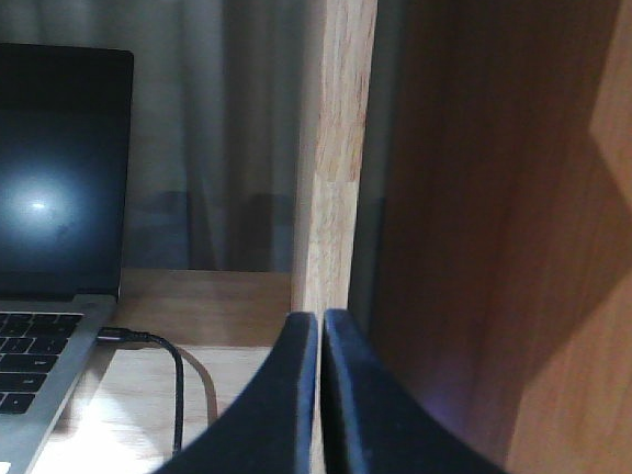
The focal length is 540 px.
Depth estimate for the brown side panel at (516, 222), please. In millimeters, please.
405mm

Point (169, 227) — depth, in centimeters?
64.5cm

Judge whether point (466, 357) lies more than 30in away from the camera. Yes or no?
no

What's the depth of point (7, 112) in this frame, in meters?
0.467m

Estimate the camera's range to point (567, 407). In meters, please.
0.350m

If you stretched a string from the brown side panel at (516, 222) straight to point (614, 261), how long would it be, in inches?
4.1in

